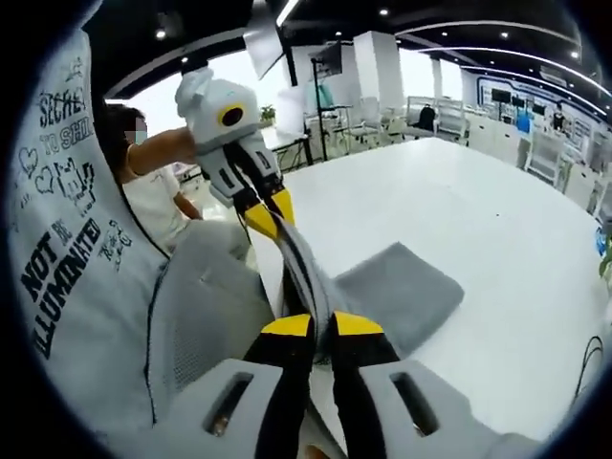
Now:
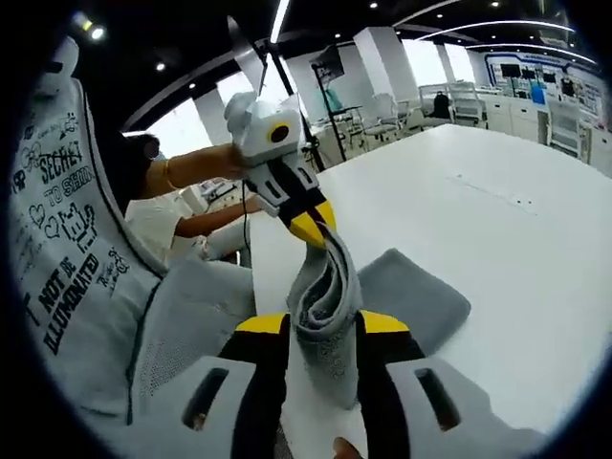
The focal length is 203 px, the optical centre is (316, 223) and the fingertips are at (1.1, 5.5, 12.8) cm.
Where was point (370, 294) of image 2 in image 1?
[376, 281]
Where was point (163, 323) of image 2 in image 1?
[177, 307]
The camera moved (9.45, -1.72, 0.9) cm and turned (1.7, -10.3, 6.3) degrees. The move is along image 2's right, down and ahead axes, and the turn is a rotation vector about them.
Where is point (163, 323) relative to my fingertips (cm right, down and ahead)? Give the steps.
In image 1: (177, 307)
Lens distortion: too large to triangulate
Depth ≈ 18.9 cm
Right of the camera ≈ -20.8 cm
Down from the camera ≈ 13.6 cm
Offset = (right, down, depth) − fingertips = (-20.8, 13.6, 18.9) − (1.1, 5.5, 12.8) = (-21.9, 8.1, 6.1) cm
Between the fingers? no
